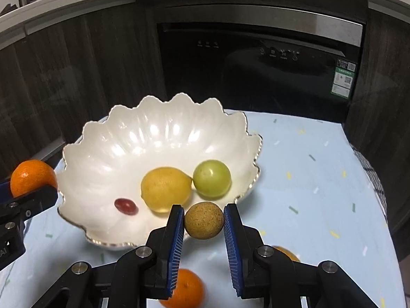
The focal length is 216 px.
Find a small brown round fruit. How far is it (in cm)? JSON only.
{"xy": [203, 220], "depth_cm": 10.7}
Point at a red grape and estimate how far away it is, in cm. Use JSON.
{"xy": [126, 206], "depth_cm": 25.7}
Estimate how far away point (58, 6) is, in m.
0.34
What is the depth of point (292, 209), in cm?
25.9
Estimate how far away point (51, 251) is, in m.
0.22
